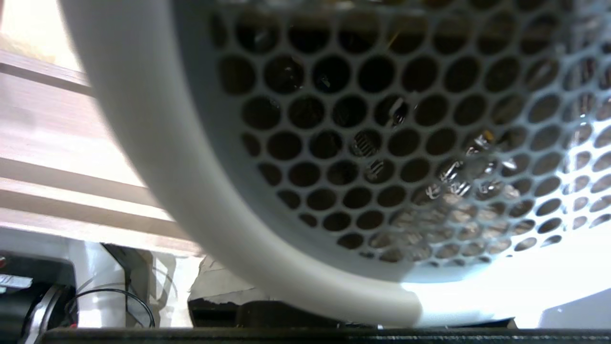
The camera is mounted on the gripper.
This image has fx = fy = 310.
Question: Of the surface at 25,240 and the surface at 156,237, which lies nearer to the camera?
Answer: The surface at 156,237

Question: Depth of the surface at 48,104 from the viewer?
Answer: 510 millimeters

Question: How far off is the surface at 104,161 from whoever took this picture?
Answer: 539 millimeters

